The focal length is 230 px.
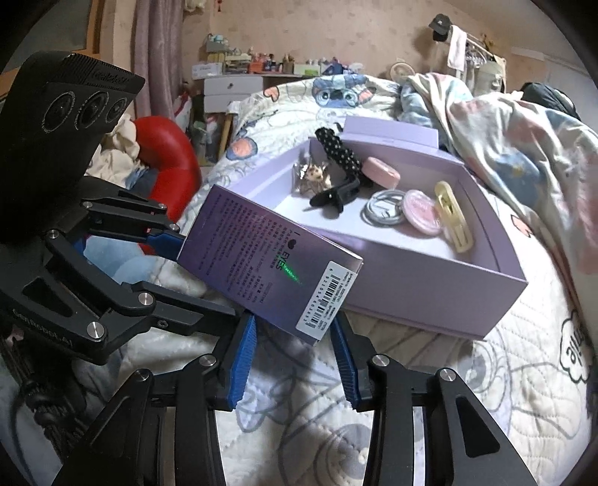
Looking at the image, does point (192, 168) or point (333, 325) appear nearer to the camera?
point (333, 325)

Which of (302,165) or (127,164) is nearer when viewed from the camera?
(302,165)

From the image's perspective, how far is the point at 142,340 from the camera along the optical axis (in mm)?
130

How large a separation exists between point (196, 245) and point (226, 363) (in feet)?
0.218

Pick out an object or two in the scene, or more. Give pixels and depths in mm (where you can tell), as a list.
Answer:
- white quilted bedspread (486, 392)
- pink case (381, 172): 244 mm
- yellow hair clip (453, 217): 189 mm
- open lavender box (429, 299): 117 mm
- black dotted hairband (338, 149): 267 mm
- coiled white cable (382, 211)

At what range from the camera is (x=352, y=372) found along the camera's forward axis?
73mm

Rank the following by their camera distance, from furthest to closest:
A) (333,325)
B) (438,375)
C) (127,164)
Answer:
(127,164)
(333,325)
(438,375)

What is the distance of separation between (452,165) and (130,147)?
0.908m

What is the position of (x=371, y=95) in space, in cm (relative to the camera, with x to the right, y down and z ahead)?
(28.3, -59.1, 66.4)

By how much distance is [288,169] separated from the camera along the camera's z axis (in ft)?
0.855

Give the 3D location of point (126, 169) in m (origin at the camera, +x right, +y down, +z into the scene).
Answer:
(-0.576, -0.295, 0.590)

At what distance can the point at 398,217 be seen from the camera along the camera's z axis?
211 mm

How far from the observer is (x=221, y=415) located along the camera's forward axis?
0.102 meters

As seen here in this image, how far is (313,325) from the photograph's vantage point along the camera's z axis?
0.349 feet

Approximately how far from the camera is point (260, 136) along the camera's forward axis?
0.404 m

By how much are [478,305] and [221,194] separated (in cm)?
16.2

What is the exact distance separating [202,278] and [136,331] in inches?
1.83

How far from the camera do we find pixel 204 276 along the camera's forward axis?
11.4cm
